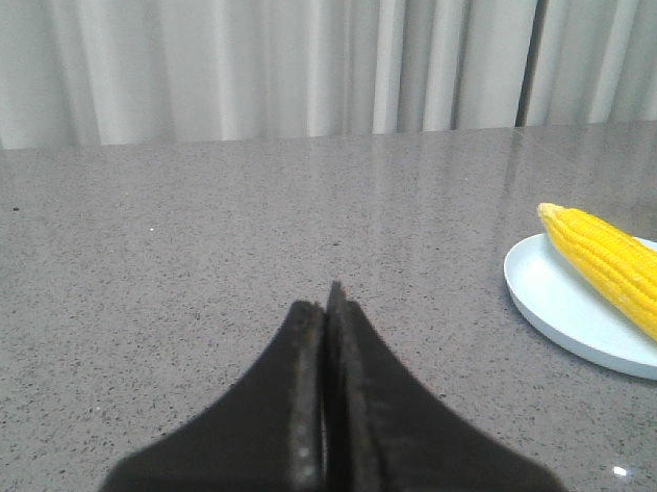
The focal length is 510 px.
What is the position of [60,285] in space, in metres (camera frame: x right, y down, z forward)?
(-0.228, 0.033, 0.440)

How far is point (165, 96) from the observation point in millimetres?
743

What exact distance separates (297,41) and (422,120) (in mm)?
240

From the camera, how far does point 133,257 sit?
47.8 cm

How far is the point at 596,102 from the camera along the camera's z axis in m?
0.85

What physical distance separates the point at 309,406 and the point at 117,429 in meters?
0.28

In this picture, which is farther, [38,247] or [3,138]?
[3,138]

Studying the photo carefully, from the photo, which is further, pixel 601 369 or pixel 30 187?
pixel 30 187

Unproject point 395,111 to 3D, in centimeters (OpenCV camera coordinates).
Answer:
(10.6, -21.4, 80.7)

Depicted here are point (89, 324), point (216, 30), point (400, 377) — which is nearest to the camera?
point (400, 377)

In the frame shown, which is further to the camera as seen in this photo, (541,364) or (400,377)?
(541,364)

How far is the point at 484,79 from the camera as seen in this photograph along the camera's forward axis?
32.05 inches

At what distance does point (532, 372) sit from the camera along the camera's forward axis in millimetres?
351

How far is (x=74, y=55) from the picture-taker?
0.69 metres

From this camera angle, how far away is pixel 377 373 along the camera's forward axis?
0.286 ft

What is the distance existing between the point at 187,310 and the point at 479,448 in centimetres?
36.7

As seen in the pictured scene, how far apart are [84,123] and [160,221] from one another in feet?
1.02

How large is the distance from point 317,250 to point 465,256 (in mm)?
140

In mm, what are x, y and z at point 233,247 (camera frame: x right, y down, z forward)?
(-92, 1, 496)

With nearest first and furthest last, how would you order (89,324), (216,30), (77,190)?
1. (89,324)
2. (77,190)
3. (216,30)

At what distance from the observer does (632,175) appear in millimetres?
655

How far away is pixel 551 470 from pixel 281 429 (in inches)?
10.72

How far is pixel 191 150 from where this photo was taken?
73.9 centimetres
